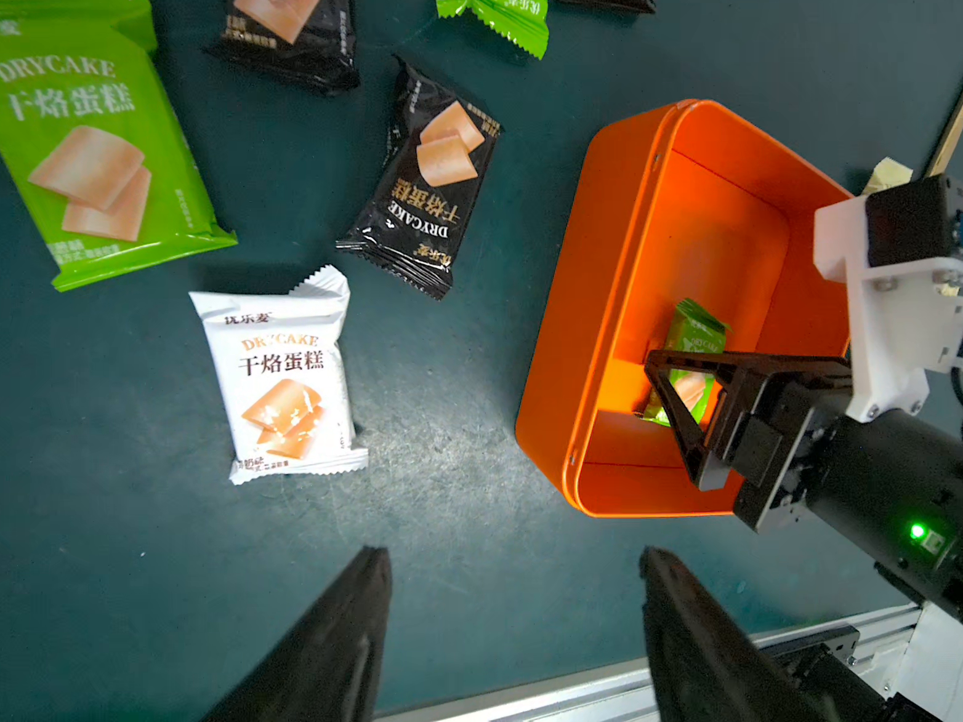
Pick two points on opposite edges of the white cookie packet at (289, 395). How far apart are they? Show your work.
True size ≈ 7.0 cm
Opposite edges: (270, 295), (305, 472)
Size in the image = √((305 - 270)² + (472 - 295)²) = 180 px
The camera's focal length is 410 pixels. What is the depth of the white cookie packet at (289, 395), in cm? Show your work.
Depth = focal length · true size / size in the image = 410 · 7.0 / 180 = 15.9 cm
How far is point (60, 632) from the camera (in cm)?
16.4
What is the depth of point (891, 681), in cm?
60.8
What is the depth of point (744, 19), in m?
0.238
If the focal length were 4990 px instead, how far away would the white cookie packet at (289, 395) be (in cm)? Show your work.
Depth = focal length · true size / size in the image = 4990 · 7.0 / 180 = 194.1 cm
